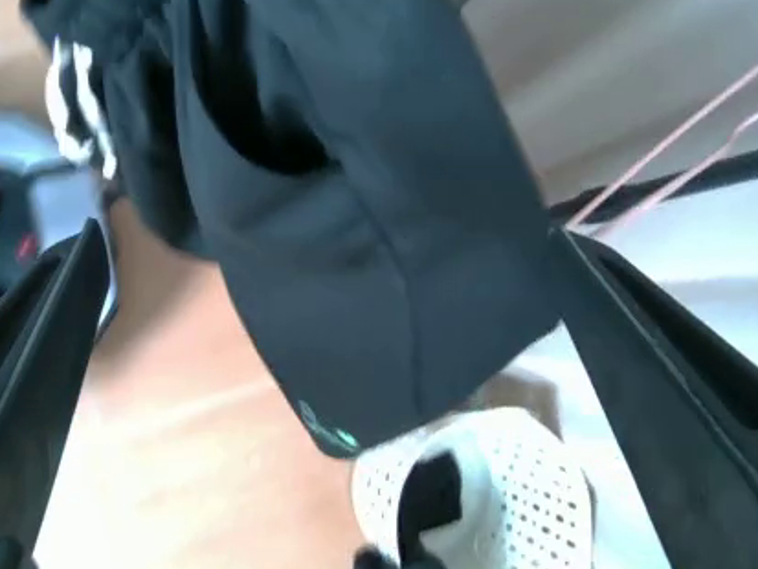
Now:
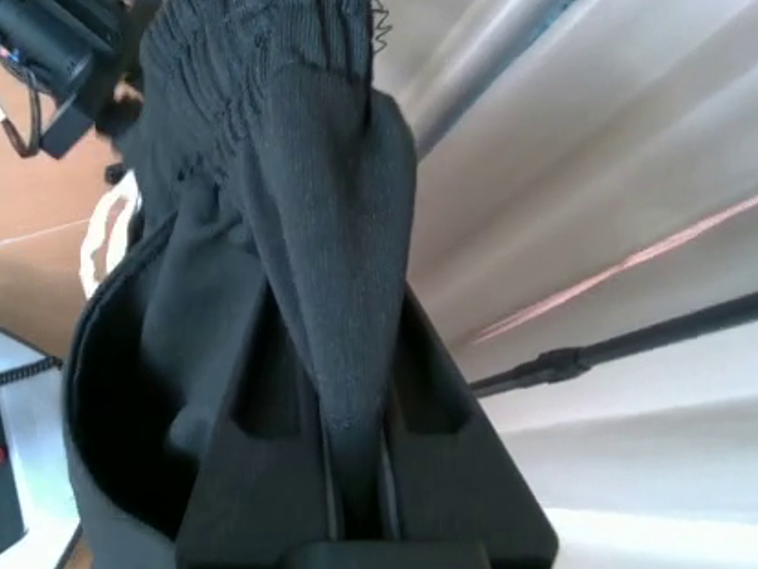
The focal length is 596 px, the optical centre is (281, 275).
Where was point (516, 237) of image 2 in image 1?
[594, 69]
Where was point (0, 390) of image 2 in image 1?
[39, 188]
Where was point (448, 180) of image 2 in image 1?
out of view
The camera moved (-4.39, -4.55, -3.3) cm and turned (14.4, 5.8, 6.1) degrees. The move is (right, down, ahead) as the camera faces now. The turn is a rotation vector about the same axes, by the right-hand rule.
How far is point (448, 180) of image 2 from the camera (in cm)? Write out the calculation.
Same point in image 1: out of view, so can't triangulate
Estimated depth ≈ 103.5 cm
